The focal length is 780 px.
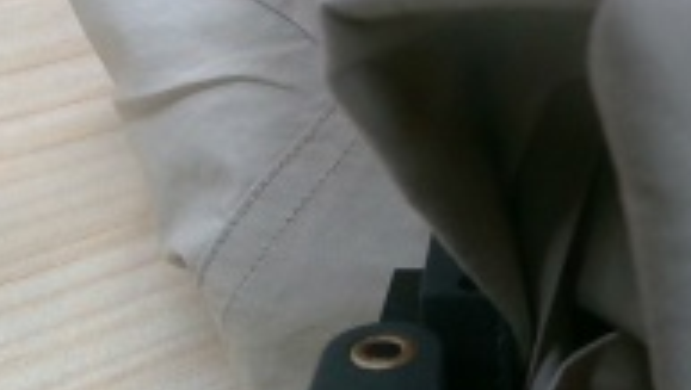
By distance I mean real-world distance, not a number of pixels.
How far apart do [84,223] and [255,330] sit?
6.7 centimetres

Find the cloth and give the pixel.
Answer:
(549, 73)

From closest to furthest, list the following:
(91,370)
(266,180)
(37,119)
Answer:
1. (266,180)
2. (91,370)
3. (37,119)

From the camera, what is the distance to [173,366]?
5.99 inches

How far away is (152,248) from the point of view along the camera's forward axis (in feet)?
0.544

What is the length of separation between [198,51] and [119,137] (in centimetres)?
7.3

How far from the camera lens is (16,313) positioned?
159 mm

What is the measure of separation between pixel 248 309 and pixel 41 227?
0.236 ft

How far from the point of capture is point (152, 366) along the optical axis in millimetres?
152

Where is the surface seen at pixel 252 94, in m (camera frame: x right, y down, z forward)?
(-0.012, -0.014, 0.109)

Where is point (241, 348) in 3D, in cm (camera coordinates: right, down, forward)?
(-1.5, 2.3, 12.1)

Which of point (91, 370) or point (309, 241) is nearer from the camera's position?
point (309, 241)

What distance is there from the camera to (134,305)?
0.159 metres

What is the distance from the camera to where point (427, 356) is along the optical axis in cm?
7.4

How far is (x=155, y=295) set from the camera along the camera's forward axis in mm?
160

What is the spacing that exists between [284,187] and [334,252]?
1.1 centimetres

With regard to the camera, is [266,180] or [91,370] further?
[91,370]

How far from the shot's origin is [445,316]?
8.3cm
